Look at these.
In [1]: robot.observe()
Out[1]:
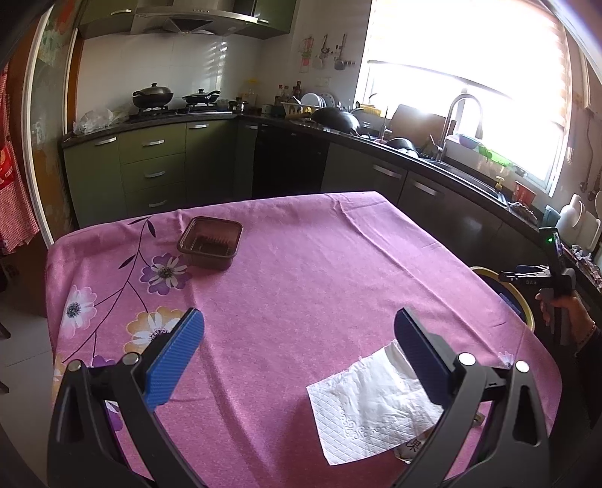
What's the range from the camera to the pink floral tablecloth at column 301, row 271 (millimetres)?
274mm
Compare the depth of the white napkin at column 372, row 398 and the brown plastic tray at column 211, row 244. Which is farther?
the brown plastic tray
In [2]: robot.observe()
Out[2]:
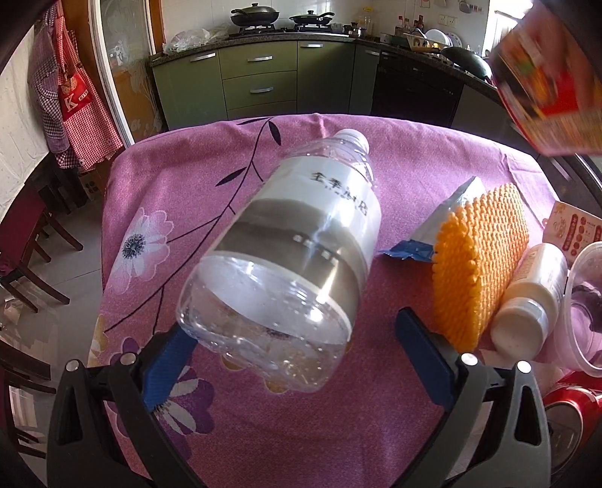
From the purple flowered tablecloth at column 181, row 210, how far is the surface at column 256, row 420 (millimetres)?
150mm
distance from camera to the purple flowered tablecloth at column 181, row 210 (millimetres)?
160mm
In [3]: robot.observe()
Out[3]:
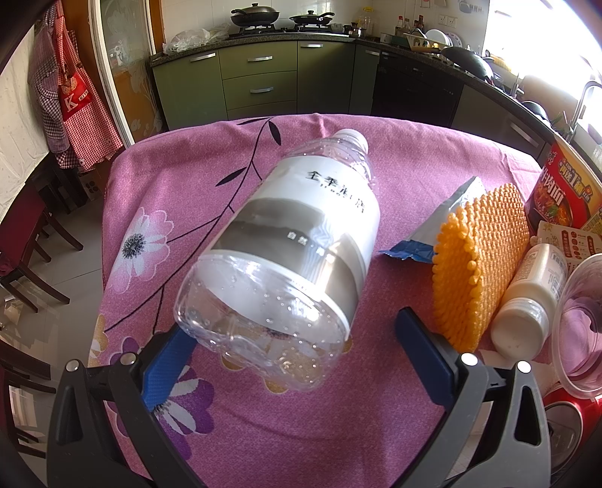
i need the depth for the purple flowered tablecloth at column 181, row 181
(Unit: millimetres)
179mm
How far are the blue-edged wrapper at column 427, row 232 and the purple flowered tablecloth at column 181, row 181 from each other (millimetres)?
194mm
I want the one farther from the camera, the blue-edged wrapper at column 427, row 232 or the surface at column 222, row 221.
the surface at column 222, row 221
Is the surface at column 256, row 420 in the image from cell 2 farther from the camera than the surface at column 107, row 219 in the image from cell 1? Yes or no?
no
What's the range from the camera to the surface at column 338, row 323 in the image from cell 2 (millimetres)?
75mm
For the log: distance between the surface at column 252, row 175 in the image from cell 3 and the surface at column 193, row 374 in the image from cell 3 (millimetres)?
151mm
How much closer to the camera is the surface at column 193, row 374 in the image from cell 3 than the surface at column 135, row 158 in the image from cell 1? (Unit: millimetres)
1030mm
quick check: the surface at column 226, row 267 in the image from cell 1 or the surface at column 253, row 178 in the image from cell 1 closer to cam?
the surface at column 226, row 267 in the image from cell 1
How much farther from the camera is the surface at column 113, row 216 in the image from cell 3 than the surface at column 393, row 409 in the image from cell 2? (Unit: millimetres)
81mm
